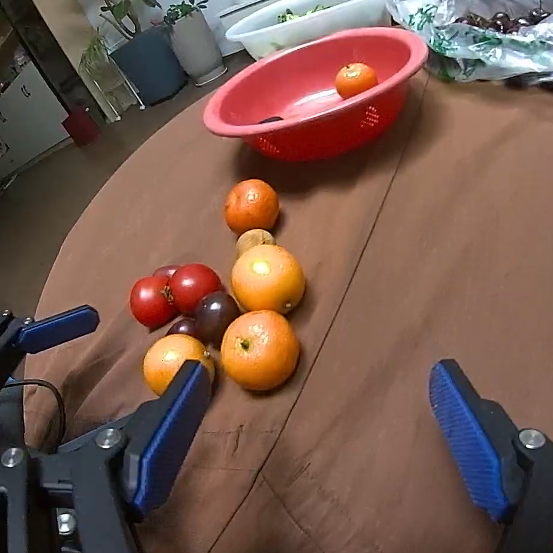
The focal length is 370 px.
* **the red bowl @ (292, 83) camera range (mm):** 340
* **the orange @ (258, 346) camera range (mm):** 157
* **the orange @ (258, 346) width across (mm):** 36
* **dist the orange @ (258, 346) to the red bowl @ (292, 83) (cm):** 28.8
